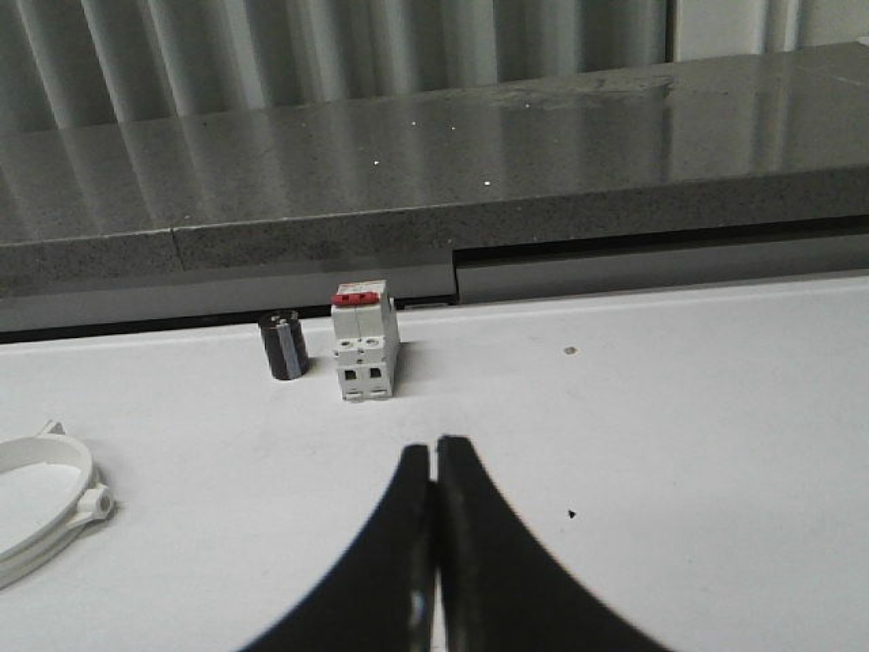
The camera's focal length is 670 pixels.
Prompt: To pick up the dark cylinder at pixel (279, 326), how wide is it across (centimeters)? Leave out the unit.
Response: 2.7

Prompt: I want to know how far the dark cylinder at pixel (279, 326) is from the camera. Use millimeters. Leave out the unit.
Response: 487

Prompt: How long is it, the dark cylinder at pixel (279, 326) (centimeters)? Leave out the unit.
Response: 5.1

